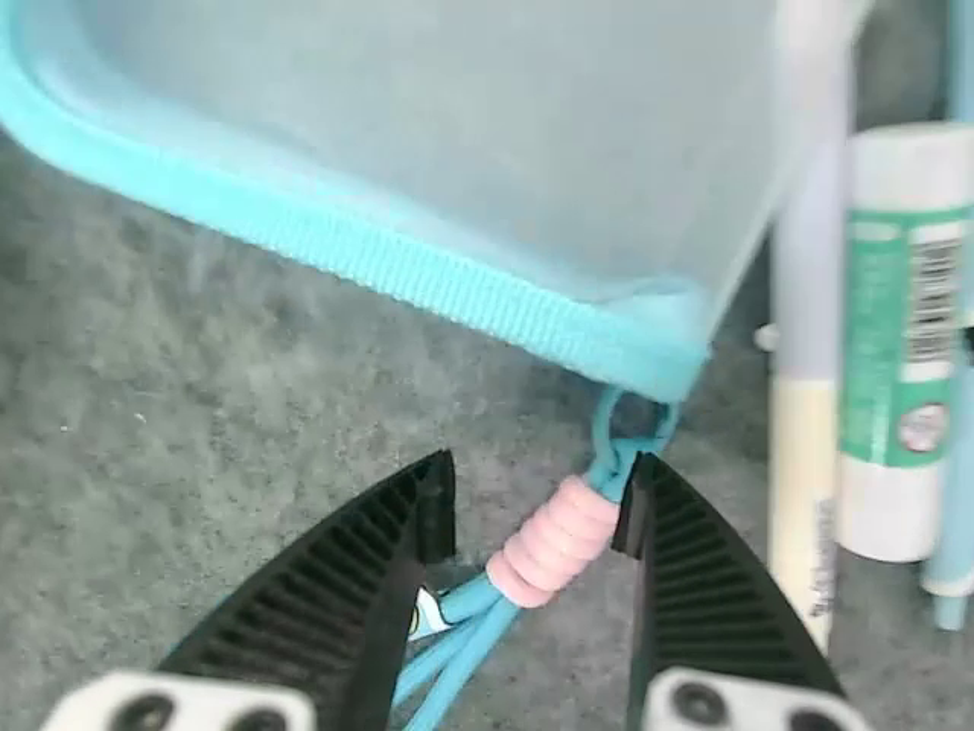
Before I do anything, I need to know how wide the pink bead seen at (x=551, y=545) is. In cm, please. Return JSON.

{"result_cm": 1.6}

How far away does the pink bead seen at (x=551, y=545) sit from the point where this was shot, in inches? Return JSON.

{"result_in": 5.7}

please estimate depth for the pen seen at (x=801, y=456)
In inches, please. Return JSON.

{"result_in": 5.3}

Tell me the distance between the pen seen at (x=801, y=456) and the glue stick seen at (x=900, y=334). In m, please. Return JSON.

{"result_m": 0.029}

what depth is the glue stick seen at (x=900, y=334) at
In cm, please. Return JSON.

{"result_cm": 12.1}

